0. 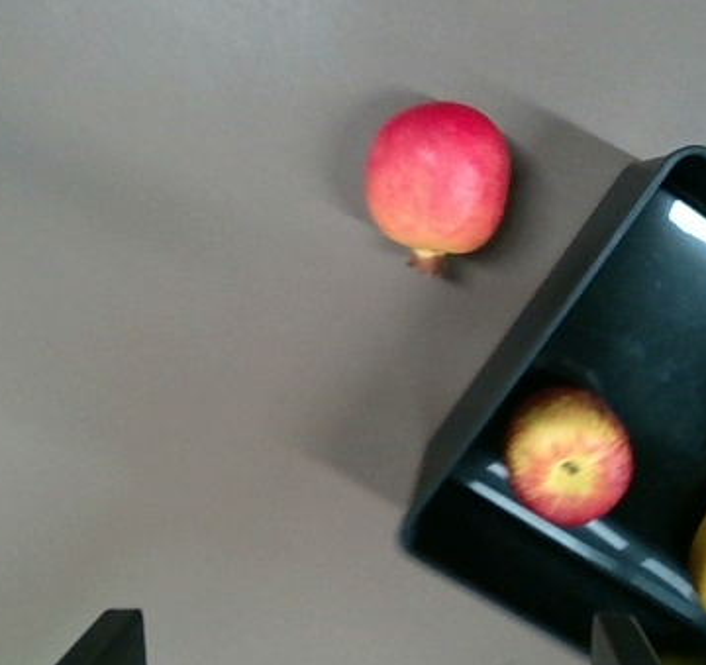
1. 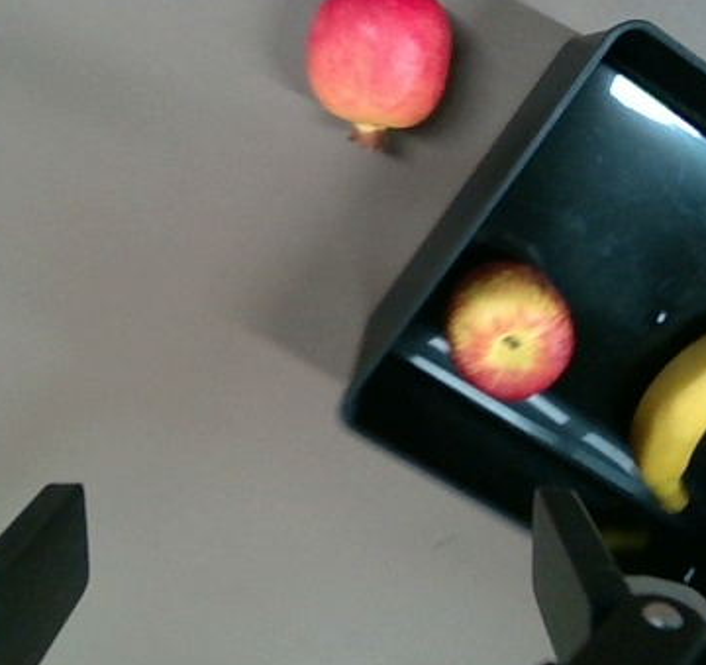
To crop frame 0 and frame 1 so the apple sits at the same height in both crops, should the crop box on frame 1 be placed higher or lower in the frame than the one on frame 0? Higher
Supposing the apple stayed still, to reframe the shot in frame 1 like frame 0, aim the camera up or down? Up
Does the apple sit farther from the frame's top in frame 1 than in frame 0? No
